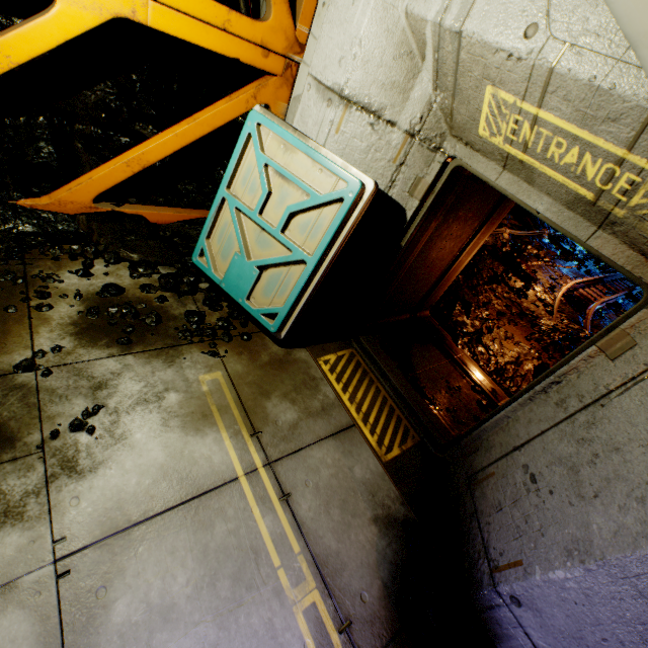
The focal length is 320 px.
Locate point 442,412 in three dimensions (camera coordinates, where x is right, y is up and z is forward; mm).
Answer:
(1500, -1117, 4086)

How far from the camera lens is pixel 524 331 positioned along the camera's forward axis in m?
6.47

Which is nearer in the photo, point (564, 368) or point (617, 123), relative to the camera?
point (617, 123)

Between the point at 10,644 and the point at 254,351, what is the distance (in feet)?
8.50

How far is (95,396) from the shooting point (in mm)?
2742

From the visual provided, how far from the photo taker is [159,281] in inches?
154

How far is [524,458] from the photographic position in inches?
104

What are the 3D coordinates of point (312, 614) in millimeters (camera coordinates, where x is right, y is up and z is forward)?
(-82, -2039, 2277)

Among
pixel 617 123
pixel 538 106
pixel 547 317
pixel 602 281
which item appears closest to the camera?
pixel 617 123

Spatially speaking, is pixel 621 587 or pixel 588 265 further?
pixel 588 265

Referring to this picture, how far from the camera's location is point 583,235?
233 centimetres

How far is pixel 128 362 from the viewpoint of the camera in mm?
3059

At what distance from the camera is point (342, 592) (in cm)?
243

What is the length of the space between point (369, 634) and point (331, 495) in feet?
3.07

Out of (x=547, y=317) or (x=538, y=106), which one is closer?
(x=538, y=106)

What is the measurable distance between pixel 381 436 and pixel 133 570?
2374 millimetres

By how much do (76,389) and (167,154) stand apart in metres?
2.96

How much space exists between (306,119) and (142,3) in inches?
69.1

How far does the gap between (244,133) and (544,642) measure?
4997mm

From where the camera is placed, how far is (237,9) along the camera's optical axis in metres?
4.76

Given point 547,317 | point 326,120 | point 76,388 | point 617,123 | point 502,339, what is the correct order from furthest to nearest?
point 547,317
point 502,339
point 326,120
point 76,388
point 617,123

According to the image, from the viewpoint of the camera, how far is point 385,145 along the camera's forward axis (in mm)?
3180

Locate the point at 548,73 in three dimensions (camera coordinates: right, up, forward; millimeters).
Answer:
(1352, 1511, 1953)
